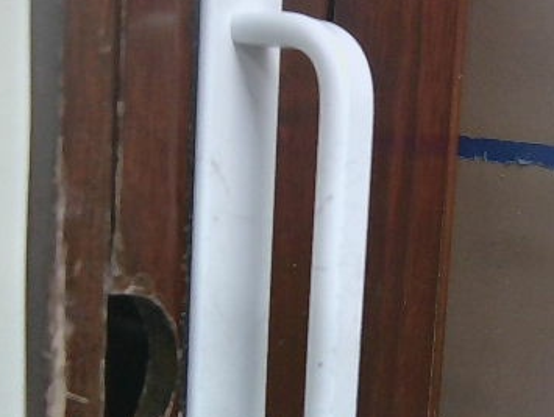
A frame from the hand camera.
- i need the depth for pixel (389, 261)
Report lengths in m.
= 0.267
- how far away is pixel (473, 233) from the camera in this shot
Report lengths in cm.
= 31.0
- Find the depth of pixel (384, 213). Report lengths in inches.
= 10.2
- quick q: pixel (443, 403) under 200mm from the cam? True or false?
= False.
